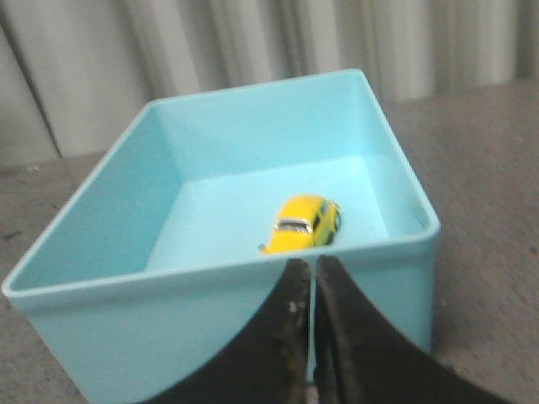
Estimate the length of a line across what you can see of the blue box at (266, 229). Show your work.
Physical size ≈ 24.3 cm
Edges: (9, 276), (428, 200)
Size in pixels = √((428 − 9)² + (276 − 200)²) = 426 px
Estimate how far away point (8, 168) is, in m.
0.696
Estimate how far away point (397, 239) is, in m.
0.252
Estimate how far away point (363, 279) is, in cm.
26.2
